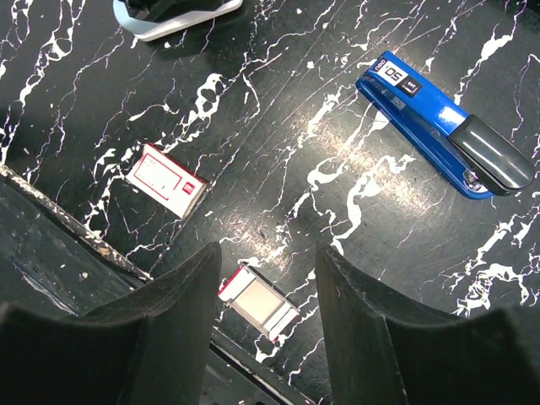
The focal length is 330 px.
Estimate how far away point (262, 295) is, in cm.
31.6
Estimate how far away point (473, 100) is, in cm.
28.5
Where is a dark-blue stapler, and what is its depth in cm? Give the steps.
Location: (443, 126)
Edges: (369, 68), (514, 193)
Span in pixels = sqrt((514 - 369)**2 + (193 - 68)**2) = 191 px
Real span ~ 14.1 cm
Distance = focal length * real span / span in pixels = 330 * 14.1 / 191 = 24.4 cm
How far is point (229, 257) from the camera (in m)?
0.32
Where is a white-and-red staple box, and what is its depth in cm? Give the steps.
Location: (166, 180)
Edges: (137, 161), (196, 202)
Span in pixels = sqrt((196 - 137)**2 + (202 - 161)**2) = 72 px
Real span ~ 6.8 cm
Distance = focal length * real span / span in pixels = 330 * 6.8 / 72 = 31.2 cm
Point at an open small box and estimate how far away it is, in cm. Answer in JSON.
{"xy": [260, 301], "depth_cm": 31.6}
